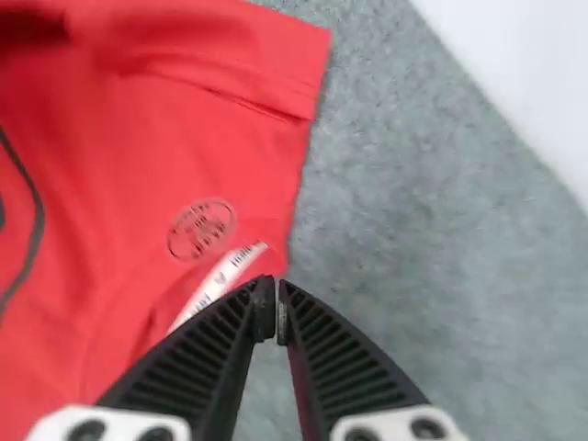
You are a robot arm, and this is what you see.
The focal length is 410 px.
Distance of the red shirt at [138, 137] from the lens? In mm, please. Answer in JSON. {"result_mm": 193}
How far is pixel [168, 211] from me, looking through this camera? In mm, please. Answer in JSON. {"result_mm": 192}
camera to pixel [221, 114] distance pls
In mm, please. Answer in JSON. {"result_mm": 206}
